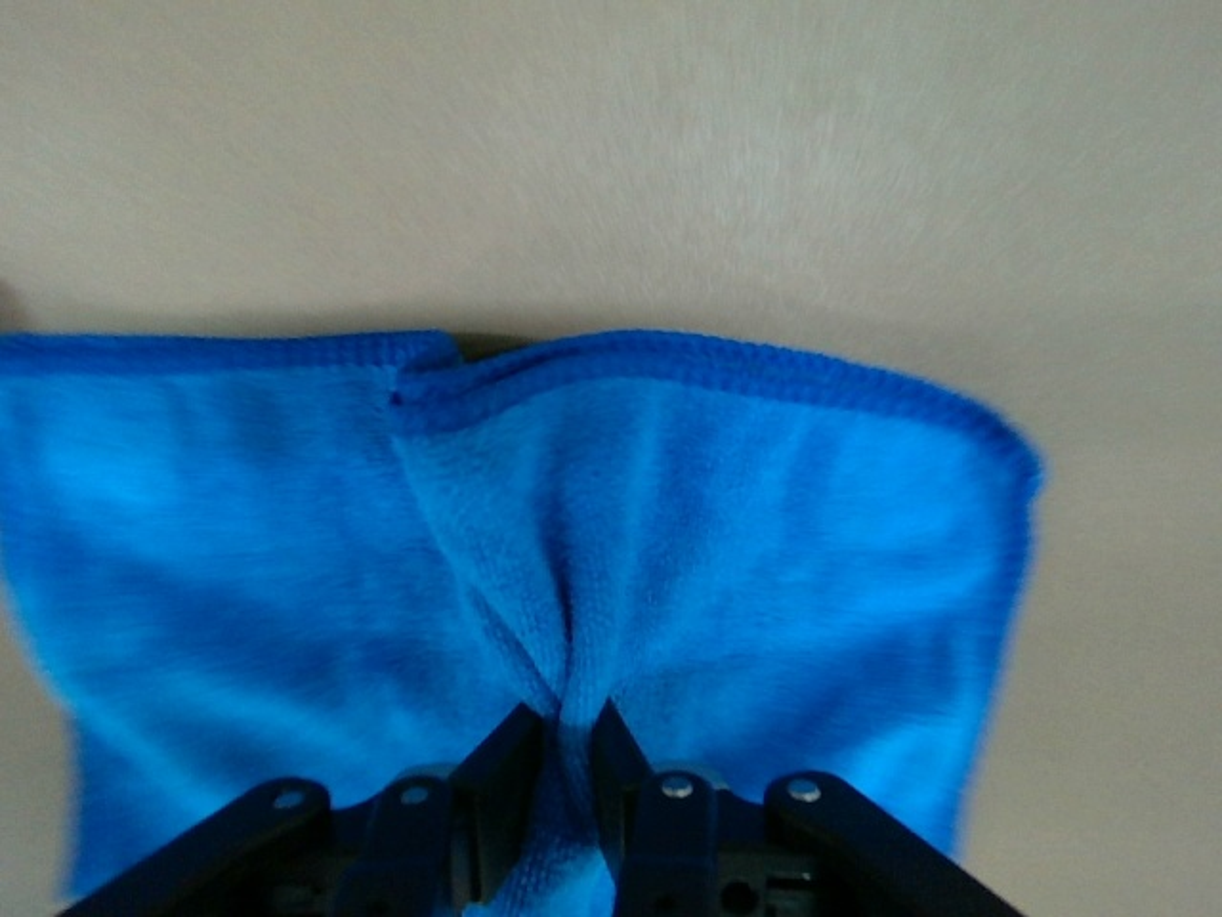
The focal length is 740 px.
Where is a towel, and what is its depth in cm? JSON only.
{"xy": [573, 556], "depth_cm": 14.9}
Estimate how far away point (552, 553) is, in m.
0.150
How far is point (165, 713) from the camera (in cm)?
17.3
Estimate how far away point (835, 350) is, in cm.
16.4
